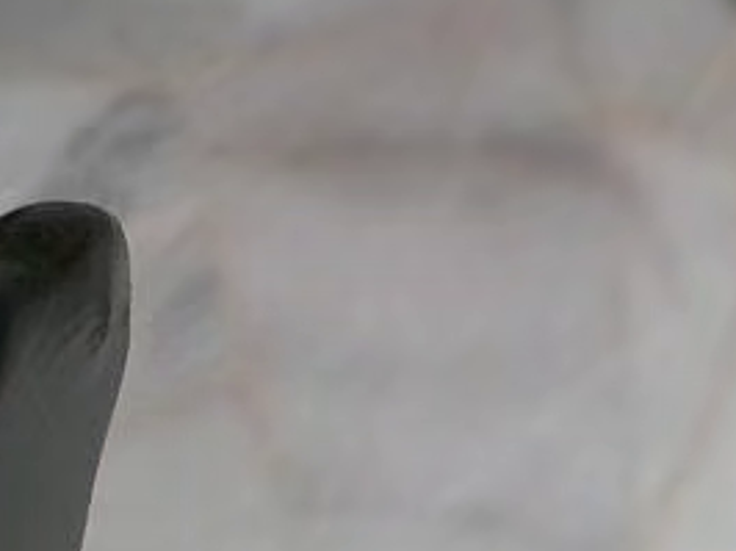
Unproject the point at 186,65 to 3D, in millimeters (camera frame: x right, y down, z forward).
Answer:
(-145, -167, 873)

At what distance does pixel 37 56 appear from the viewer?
0.874m

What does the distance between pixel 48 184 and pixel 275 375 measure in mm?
228

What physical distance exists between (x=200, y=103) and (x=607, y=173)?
31.6cm

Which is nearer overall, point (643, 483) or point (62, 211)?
point (62, 211)

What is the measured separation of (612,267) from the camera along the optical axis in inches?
32.82

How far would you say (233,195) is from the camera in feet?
2.747

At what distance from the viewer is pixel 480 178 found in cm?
85.1

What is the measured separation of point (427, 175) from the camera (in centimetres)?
84.9

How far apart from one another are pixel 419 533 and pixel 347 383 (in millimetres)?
115

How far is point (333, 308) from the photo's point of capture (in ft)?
2.672

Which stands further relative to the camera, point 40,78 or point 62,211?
point 40,78

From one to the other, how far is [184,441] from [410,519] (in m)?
0.164

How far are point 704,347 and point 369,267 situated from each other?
24.7cm

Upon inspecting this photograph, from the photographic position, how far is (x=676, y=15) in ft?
2.955

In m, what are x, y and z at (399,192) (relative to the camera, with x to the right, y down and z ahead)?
(0.022, -0.064, 0.844)

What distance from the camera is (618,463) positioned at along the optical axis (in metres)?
0.784

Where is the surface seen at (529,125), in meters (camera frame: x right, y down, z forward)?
(0.122, -0.117, 0.867)

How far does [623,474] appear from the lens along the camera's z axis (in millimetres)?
781

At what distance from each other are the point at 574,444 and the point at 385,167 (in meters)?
0.246
